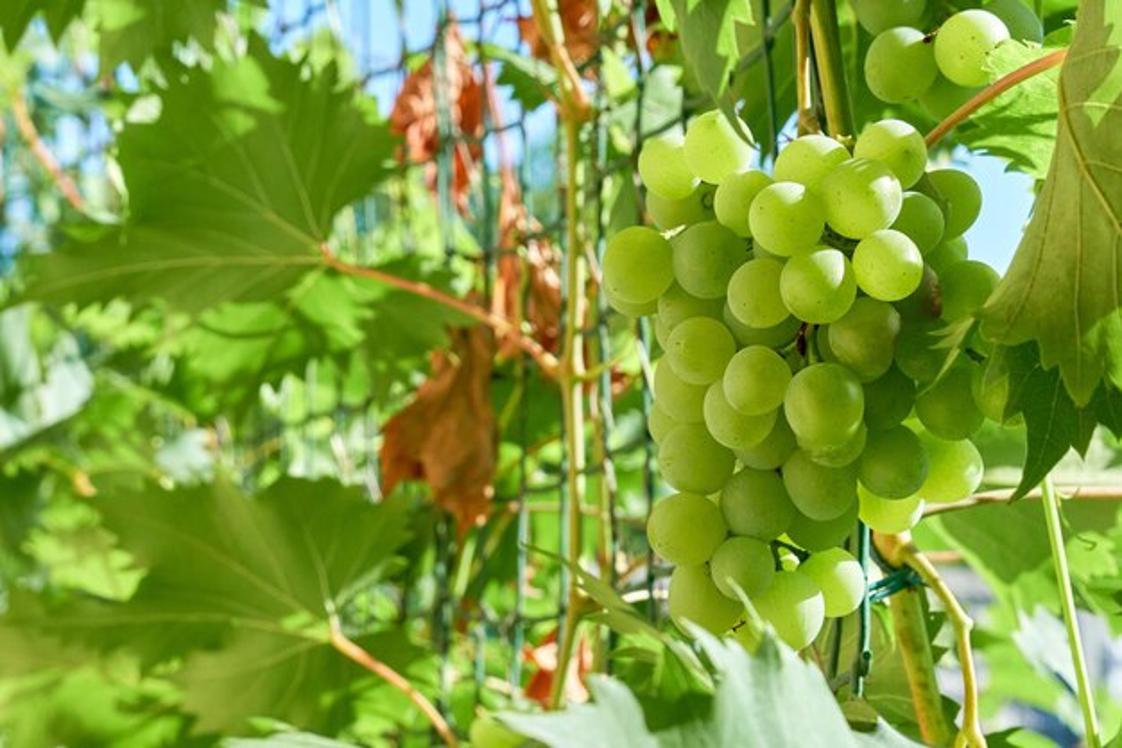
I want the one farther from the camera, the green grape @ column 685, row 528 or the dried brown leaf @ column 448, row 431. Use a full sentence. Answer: Between the green grape @ column 685, row 528 and the dried brown leaf @ column 448, row 431, the more distant from the lens is the dried brown leaf.
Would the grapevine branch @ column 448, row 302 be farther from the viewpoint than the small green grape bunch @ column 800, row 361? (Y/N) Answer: Y
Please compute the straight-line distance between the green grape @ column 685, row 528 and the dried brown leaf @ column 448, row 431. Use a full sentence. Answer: Measured in 3D, the distance from the green grape @ column 685, row 528 to the dried brown leaf @ column 448, row 431 is 307mm.
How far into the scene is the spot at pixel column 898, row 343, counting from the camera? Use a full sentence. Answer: Judging by eye, the spot at pixel column 898, row 343 is 410mm from the camera.
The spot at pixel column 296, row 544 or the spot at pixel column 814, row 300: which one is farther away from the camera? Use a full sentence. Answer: Between the spot at pixel column 296, row 544 and the spot at pixel column 814, row 300, the more distant from the lens is the spot at pixel column 296, row 544.
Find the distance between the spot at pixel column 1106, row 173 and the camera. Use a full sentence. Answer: The spot at pixel column 1106, row 173 is at a depth of 398mm.
